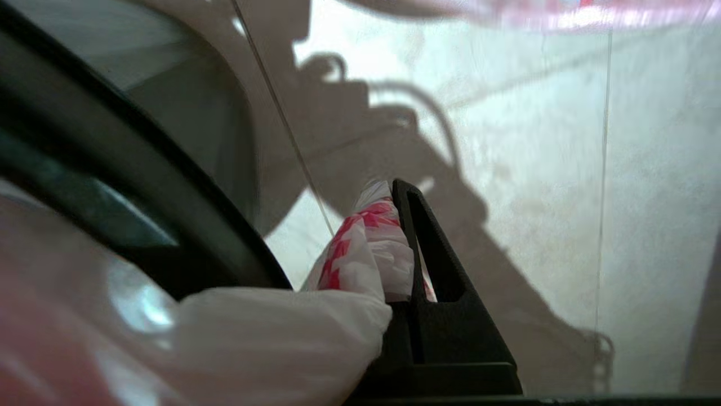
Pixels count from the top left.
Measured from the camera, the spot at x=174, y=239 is 2.7 inches away.
